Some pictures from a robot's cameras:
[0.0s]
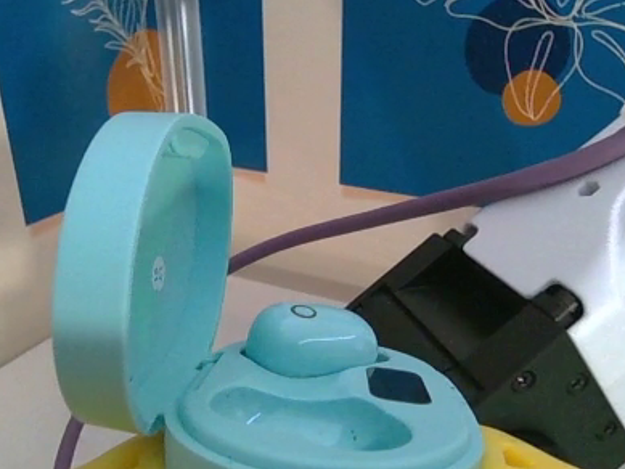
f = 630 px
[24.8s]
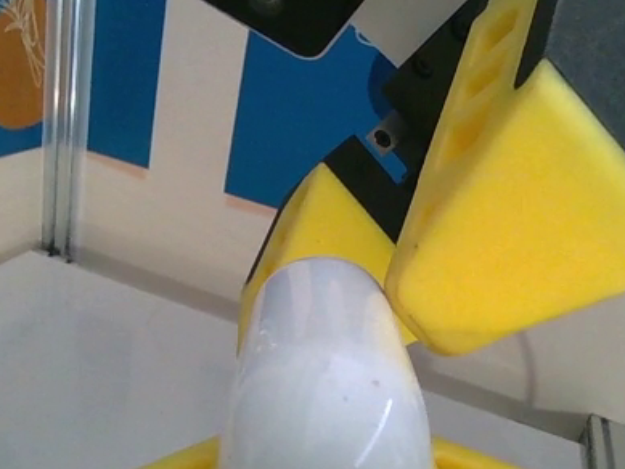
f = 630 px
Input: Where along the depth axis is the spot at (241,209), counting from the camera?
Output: About 31.2 inches
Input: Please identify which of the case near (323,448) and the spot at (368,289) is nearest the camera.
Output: The case near (323,448)
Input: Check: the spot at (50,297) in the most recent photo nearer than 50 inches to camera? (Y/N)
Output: Y
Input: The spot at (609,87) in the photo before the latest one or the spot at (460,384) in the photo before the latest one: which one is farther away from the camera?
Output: The spot at (609,87) in the photo before the latest one
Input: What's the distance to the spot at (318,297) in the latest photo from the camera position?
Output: About 3.0 inches
